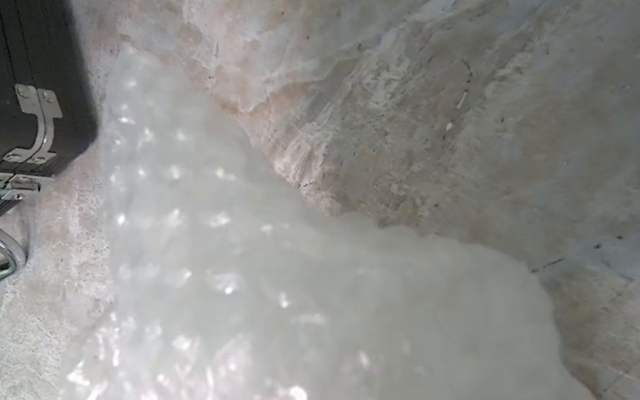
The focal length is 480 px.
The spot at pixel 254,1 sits 21.8 centimeters from the camera.
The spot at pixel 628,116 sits 15.2 centimeters from the camera.
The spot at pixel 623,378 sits 14.8 centimeters from the camera.
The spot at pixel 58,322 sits 28.0 centimeters from the camera.
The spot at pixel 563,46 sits 16.1 centimeters from the camera.
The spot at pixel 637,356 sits 14.6 centimeters from the camera.
